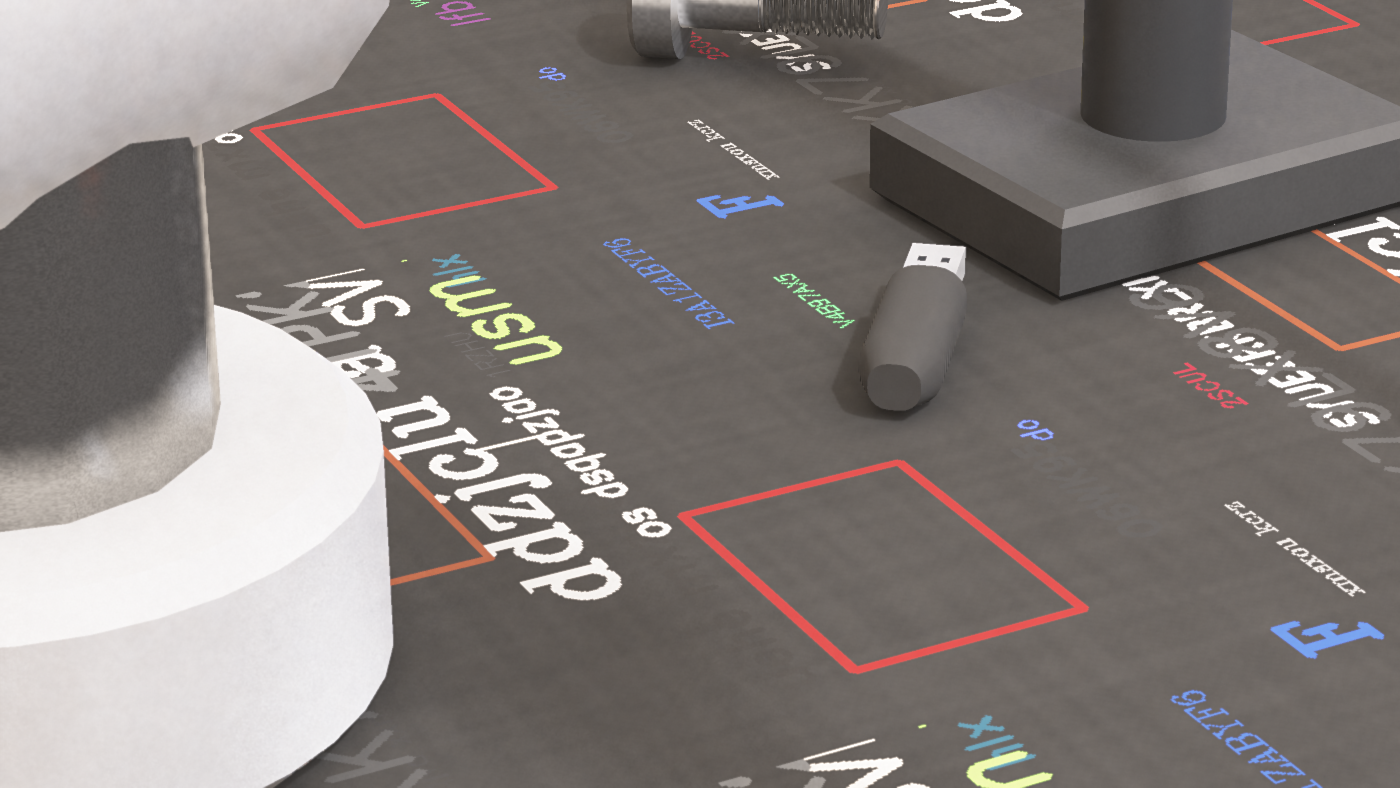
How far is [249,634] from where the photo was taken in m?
0.428

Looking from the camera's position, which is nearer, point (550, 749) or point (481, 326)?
point (550, 749)

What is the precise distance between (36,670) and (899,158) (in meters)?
0.218

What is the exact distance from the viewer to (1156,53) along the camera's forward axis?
22.82 inches

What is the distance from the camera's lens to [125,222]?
422 mm

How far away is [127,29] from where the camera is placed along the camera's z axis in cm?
40.3

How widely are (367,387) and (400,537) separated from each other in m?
0.047

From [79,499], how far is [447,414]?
0.363 feet

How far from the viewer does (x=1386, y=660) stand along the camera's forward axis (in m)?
0.469

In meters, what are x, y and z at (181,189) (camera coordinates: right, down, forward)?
(-0.060, -0.023, 0.431)

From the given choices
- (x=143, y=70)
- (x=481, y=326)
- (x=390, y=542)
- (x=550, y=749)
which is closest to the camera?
(x=143, y=70)

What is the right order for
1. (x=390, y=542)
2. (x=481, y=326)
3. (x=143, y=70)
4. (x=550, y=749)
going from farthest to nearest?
(x=481, y=326) → (x=390, y=542) → (x=550, y=749) → (x=143, y=70)

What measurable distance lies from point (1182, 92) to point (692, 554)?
13.4 centimetres

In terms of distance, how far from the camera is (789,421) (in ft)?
1.745

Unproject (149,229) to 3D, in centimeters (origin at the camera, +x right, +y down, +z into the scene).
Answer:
(-6.2, -1.9, 42.6)

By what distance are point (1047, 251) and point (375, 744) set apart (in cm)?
15.8

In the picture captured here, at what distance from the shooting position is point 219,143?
2.063 feet

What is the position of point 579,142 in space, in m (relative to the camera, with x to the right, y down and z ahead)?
(-0.020, -0.042, 0.628)

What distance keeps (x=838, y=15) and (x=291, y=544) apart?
0.805ft

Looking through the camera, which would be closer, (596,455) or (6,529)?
(6,529)

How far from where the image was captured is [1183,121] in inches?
23.03

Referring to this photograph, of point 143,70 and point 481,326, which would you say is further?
point 481,326

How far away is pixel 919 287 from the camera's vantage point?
21.48 inches
